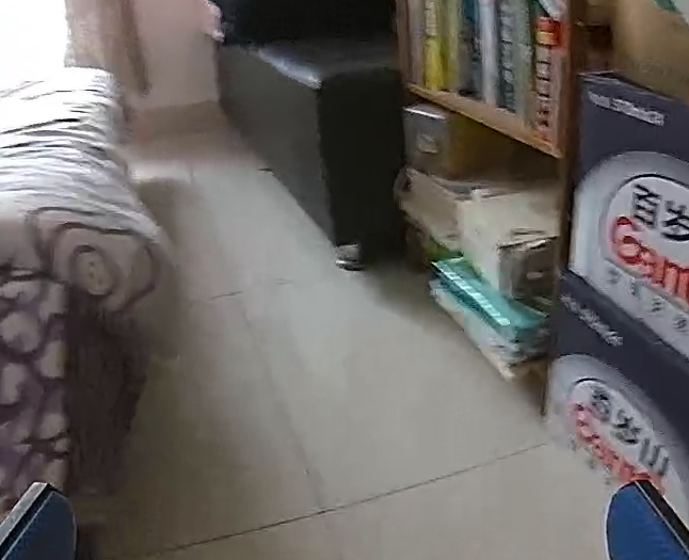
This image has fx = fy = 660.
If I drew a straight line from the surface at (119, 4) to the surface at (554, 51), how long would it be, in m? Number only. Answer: 1.930
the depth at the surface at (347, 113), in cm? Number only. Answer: 111.1
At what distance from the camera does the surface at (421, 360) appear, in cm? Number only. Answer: 99.7
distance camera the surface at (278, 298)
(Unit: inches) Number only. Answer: 47.7
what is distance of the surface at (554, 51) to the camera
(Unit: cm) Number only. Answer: 68.2
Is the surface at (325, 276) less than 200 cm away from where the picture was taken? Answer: Yep
